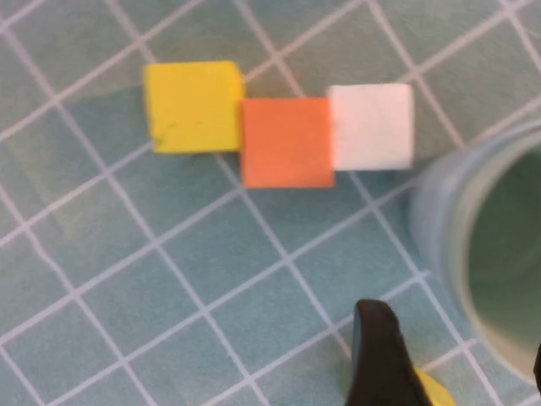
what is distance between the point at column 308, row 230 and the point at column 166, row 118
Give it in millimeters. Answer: approx 86 mm
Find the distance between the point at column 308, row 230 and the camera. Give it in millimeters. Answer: That's 244 mm.
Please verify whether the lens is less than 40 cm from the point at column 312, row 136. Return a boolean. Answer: true
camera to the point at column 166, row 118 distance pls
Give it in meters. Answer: The point at column 166, row 118 sits about 0.201 m away.
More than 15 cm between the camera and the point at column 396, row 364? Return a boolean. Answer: false
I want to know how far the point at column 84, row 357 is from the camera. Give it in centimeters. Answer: The point at column 84, row 357 sits about 25.3 cm away.
